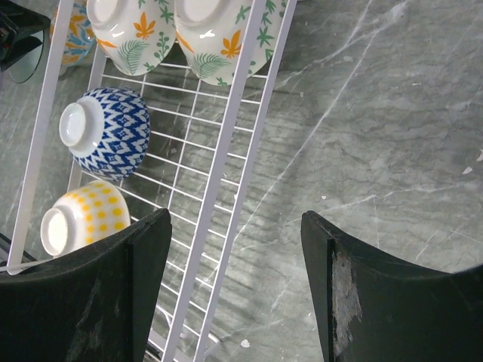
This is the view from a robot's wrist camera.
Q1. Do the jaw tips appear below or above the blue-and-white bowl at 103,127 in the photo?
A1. Below

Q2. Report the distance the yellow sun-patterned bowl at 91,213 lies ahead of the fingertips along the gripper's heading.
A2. 0.095 metres

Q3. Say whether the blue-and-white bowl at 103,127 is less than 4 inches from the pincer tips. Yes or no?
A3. No

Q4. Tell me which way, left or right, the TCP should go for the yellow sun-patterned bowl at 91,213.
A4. Left

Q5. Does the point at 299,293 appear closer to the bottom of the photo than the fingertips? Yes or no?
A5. Yes

